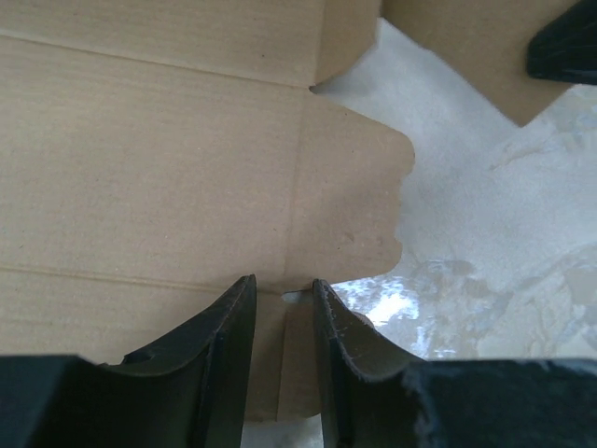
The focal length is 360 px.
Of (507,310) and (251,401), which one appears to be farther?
(507,310)

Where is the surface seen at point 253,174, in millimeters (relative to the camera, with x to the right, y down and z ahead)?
(-22, -23, 157)

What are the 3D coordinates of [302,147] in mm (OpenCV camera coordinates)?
(-1, -36, 162)

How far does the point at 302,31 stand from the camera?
0.17 m

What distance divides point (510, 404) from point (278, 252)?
5.02 inches

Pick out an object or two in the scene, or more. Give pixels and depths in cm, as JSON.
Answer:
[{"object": "flat sheet", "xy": [169, 159], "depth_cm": 15.1}]

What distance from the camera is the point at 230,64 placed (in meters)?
0.16

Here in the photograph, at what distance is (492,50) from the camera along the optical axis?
124 millimetres

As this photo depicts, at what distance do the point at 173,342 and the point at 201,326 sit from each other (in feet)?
0.04

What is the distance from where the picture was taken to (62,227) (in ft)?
0.46

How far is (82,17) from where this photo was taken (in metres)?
0.15

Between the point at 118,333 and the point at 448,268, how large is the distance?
14.3 centimetres

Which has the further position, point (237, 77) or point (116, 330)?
point (237, 77)

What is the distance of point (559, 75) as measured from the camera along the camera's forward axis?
109 millimetres

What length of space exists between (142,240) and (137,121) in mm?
50

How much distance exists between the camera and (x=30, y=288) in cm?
13.4

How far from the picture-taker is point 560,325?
175 millimetres

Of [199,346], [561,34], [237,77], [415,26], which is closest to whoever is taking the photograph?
[199,346]
